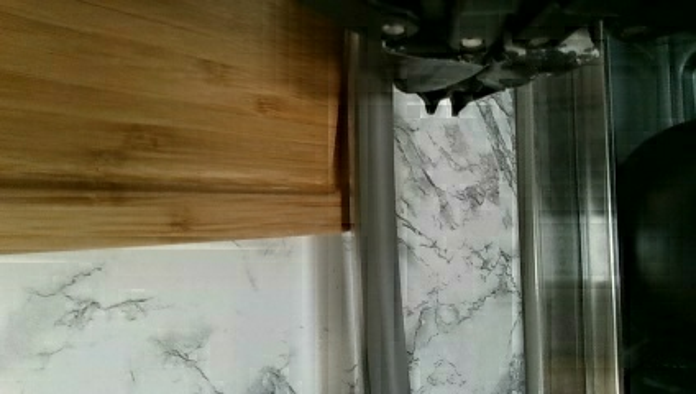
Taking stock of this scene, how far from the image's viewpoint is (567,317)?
312 mm

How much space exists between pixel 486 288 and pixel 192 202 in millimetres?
201

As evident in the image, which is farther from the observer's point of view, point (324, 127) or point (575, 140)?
point (575, 140)

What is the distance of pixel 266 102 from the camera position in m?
0.167

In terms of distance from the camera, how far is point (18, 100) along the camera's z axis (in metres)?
0.117

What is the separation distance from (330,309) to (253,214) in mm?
67

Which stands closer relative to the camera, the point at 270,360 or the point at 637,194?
the point at 270,360

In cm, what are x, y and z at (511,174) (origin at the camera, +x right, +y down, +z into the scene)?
(10.0, -1.1, 32.5)

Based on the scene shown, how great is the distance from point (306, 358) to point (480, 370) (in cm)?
13.0

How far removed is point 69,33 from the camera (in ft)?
0.411

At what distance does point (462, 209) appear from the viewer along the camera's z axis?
0.925 feet

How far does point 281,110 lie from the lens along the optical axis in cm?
17.1

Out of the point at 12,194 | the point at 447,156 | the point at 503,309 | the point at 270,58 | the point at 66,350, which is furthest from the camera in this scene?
the point at 503,309

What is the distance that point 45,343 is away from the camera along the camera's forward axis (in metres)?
0.135

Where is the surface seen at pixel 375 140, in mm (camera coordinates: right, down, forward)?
(7, -19, 182)

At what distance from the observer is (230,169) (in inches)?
6.14

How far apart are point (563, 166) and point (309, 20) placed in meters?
0.202

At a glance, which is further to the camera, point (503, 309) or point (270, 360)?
point (503, 309)

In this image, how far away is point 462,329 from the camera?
0.904 feet

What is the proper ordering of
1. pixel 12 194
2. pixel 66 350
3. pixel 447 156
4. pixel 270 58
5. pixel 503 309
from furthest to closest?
pixel 503 309 > pixel 447 156 > pixel 270 58 > pixel 66 350 > pixel 12 194

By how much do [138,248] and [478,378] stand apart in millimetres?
207

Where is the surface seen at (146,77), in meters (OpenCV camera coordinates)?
(-0.057, -0.031, 0.139)

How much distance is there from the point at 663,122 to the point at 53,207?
473 mm
